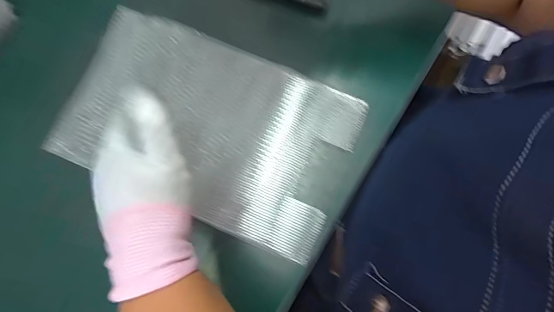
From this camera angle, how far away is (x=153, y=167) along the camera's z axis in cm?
21.9

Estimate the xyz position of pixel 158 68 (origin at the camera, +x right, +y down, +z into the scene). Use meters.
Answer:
(-0.141, -0.105, 0.410)

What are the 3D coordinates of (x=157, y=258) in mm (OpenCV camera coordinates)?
(-75, 64, 213)

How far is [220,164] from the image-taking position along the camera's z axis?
0.387 meters

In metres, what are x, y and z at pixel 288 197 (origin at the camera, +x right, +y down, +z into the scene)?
(0.013, 0.047, 0.383)

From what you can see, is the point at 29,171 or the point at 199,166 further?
the point at 29,171

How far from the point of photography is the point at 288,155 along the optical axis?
392mm

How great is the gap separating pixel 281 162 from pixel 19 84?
42.4 cm

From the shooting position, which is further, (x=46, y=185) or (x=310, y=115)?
(x=46, y=185)

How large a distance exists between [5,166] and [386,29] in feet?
1.787

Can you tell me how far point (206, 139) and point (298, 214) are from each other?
0.446 ft

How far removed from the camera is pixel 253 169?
38.8 cm

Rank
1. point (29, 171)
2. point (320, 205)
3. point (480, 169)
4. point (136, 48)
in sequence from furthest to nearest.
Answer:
point (29, 171), point (136, 48), point (320, 205), point (480, 169)

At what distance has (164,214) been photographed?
0.216m

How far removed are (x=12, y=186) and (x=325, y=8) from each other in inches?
18.94

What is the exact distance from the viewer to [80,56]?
21.83 inches

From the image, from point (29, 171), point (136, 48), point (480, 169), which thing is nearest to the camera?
point (480, 169)

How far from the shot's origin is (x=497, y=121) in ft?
0.718

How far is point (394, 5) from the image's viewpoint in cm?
40.3

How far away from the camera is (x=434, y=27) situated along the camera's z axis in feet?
1.298

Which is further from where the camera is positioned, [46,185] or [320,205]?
[46,185]

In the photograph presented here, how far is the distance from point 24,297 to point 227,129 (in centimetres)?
30.1

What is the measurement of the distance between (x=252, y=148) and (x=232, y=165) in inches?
1.22
